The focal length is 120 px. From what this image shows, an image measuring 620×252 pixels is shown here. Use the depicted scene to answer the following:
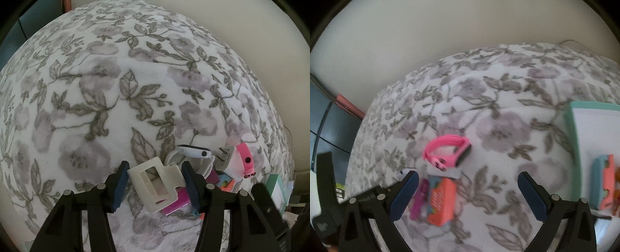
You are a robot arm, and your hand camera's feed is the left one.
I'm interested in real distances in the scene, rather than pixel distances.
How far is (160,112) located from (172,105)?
0.066 feet

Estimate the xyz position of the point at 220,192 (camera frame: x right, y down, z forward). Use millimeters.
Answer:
(45, 40, 64)

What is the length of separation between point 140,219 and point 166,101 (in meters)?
0.158

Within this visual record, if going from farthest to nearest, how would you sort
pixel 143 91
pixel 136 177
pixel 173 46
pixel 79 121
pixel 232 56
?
pixel 232 56, pixel 173 46, pixel 143 91, pixel 79 121, pixel 136 177

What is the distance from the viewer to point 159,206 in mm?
101

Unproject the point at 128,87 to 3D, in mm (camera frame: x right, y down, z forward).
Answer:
(-34, -62, 148)

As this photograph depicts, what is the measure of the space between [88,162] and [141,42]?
217 mm

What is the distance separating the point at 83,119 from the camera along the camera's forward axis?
0.128 metres

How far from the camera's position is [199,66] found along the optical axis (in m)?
0.188

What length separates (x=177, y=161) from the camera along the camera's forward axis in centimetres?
14.3

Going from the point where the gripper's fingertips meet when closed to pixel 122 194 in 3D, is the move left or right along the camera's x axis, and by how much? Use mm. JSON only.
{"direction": "left", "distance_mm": 24}

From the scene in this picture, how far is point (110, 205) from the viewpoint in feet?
0.197

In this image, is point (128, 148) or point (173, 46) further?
point (173, 46)

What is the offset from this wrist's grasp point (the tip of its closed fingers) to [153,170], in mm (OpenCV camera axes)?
(-1, 8, 4)

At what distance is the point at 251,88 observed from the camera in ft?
0.724

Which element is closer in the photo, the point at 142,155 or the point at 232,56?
the point at 142,155

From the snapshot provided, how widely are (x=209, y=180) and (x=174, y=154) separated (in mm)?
55

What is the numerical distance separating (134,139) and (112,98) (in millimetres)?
61

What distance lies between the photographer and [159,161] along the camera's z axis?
4.32 inches

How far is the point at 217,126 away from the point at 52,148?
0.238m

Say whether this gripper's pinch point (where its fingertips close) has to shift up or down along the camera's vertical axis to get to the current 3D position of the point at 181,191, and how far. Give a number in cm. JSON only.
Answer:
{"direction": "down", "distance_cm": 3.2}

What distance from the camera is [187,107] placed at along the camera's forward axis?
0.161m

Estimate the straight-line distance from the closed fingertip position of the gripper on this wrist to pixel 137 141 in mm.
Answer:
32

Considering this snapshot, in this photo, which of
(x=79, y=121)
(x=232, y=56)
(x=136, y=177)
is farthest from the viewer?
(x=232, y=56)

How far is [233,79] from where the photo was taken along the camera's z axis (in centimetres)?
20.2

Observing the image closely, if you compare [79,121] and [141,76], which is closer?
[79,121]

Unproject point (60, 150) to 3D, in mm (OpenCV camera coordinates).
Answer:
(-117, 22, 114)
